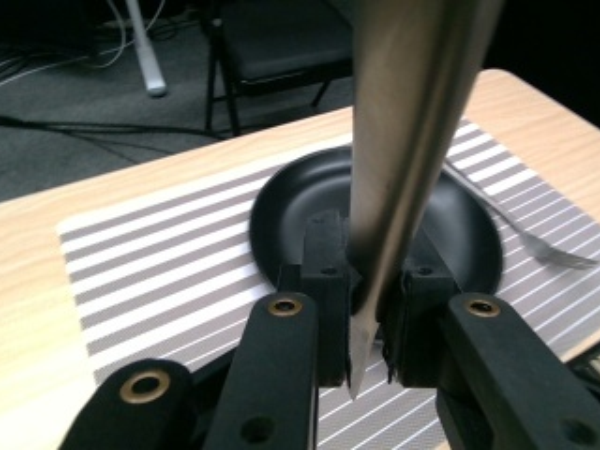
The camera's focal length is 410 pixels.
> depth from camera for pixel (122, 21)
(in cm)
186.1 cm.
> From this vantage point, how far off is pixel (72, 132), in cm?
144.3 cm.
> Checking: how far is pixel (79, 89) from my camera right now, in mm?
1613 mm.
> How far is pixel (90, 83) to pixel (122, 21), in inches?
16.5 in.
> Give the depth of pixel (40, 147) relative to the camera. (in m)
1.404 m.
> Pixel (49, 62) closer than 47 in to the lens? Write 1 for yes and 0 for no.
0
